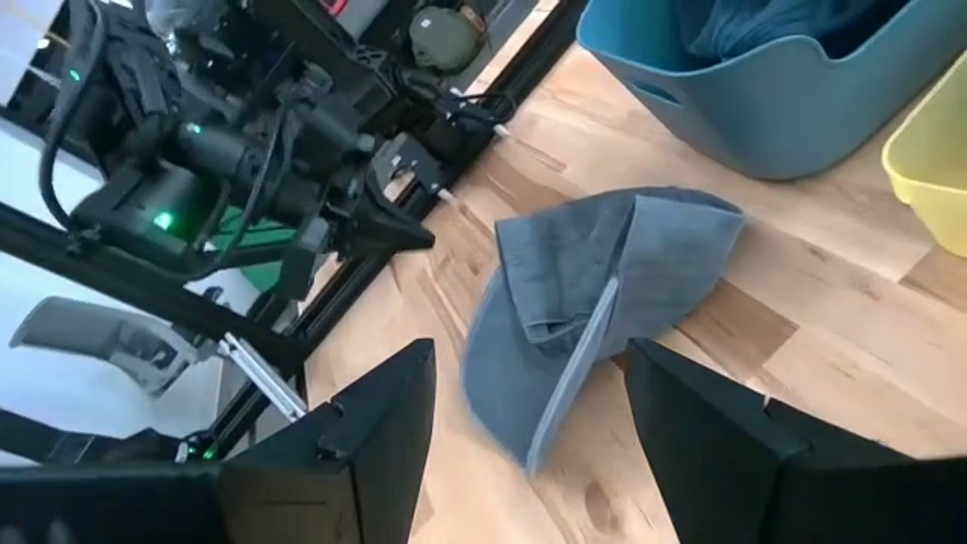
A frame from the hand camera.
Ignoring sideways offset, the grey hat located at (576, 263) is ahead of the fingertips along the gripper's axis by 27.3 centimeters.
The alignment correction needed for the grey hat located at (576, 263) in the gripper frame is 5.7 centimeters right and 7.5 centimeters down.
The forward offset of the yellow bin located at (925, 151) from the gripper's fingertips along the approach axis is 13.4 centimeters.
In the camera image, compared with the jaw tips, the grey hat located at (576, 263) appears higher.
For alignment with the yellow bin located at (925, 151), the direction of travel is right.
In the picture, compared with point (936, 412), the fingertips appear higher.
